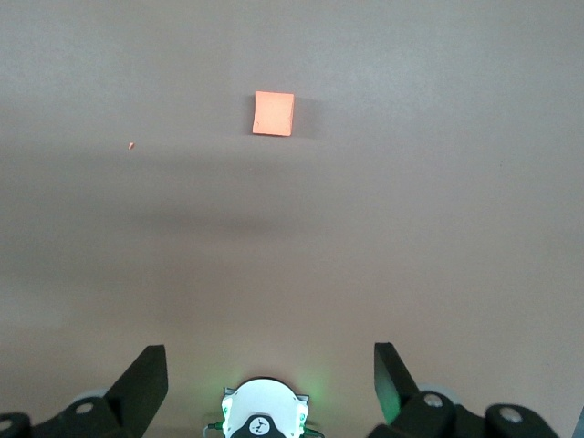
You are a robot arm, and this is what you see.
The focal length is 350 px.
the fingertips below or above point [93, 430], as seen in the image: above
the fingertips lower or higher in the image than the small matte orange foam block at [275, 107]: lower
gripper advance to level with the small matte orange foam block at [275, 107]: 406 mm
